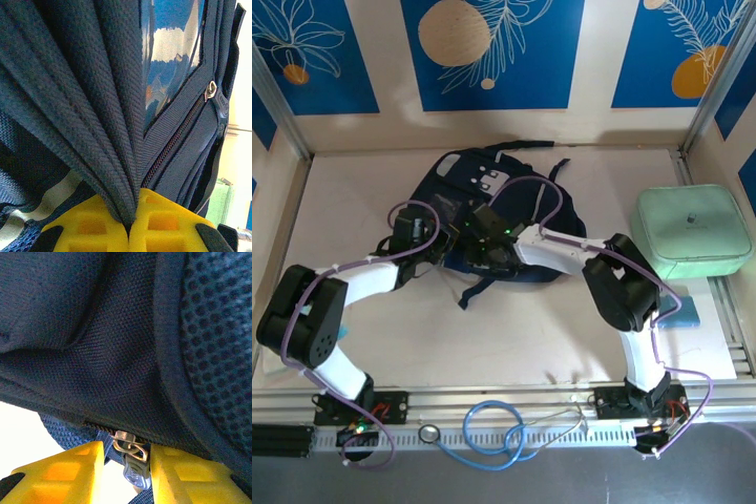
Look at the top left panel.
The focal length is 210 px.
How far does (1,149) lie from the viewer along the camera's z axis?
0.070 metres

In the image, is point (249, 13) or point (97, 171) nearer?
point (97, 171)

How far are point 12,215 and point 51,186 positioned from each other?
0.69 inches

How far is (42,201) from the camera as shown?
87 mm

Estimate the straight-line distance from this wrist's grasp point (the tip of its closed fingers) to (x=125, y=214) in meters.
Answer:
0.023

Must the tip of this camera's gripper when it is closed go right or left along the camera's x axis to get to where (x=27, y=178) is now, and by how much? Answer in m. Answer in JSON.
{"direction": "left", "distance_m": 0.040}

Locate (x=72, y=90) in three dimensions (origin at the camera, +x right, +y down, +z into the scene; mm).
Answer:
(-15, -10, 56)

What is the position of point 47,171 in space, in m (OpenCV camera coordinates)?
(-0.032, 0.018, 0.084)

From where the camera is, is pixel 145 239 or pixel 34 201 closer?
pixel 145 239

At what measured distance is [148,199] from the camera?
0.081m

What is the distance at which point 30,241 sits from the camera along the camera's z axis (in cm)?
8.3

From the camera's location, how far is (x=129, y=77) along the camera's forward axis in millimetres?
66

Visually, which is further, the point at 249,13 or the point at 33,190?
the point at 249,13

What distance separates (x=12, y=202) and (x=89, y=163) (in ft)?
0.131

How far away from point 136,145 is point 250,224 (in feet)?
2.486

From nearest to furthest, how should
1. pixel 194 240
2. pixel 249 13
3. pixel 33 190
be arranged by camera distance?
1. pixel 194 240
2. pixel 33 190
3. pixel 249 13

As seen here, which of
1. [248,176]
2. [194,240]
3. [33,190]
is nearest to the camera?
[194,240]

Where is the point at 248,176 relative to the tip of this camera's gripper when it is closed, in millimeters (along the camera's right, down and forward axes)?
(420, 140, 610)

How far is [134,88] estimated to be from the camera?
6.8cm

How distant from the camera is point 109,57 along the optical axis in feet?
0.202

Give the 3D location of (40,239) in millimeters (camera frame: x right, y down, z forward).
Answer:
(-25, 33, 59)

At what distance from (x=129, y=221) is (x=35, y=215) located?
4.2 centimetres

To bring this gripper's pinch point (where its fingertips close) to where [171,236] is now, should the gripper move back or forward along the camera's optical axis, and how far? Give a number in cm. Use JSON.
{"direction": "back", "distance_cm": 3.4}

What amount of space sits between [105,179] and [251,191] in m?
0.777

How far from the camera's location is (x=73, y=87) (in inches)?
2.21

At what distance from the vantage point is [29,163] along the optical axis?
7.9 cm

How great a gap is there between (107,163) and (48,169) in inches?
1.32
